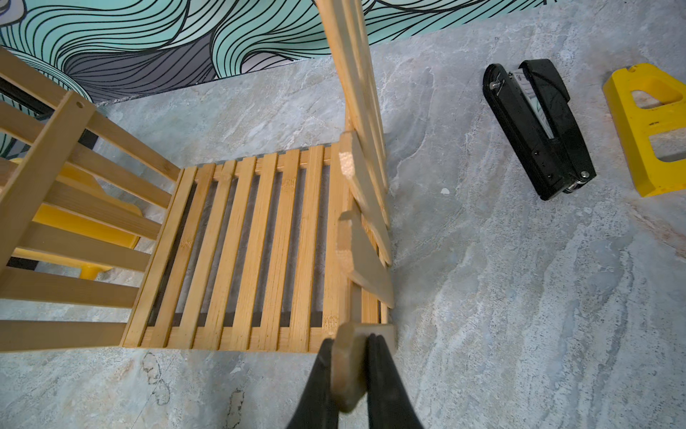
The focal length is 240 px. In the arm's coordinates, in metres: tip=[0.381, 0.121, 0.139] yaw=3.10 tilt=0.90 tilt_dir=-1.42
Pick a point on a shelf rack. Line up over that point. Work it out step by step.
Shelf rack: pixel (260, 241)
Spot straight below the gripper: (350, 349)
Gap right in the picture ≈ -0.129 m
Gap up in the picture ≈ 0.085 m
Picture right, in the arm's axes = (cos(yaw), sin(yaw)) = (cos(3.10), sin(3.10)) = (-0.999, 0.042)
Picture up, in the arm's axes = (-sin(yaw), cos(yaw)) = (-0.042, -0.999)
Move = gap right × picture right + gap up × picture up = -0.129 × (-0.999, 0.042) + 0.085 × (-0.042, -0.999) = (0.125, -0.090) m
Target = tip + move = (0.381, 0.121) + (0.125, -0.090) = (0.506, 0.031) m
Distance to move = √(0.125² + (-0.090)²) = 0.154 m
Lined up already (within 0.02 m)? 0.154 ≥ 0.02, so no
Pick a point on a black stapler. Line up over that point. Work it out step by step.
Black stapler: pixel (538, 126)
Spot straight below the gripper: (350, 349)
Gap right in the picture ≈ 0.158 m
Gap up in the picture ≈ 0.176 m
Picture right, in the arm's axes = (cos(yaw), sin(yaw)) = (cos(3.10), sin(3.10)) = (-0.999, 0.042)
Picture up, in the arm's axes = (-sin(yaw), cos(yaw)) = (-0.042, -0.999)
Move = gap right × picture right + gap up × picture up = 0.158 × (-0.999, 0.042) + 0.176 × (-0.042, -0.999) = (-0.165, -0.169) m
Target = tip + move = (0.381, 0.121) + (-0.165, -0.169) = (0.216, -0.048) m
Distance to move = √((-0.165)² + (-0.169)²) = 0.236 m
Lined up already (within 0.02 m)? 0.236 ≥ 0.02, so no
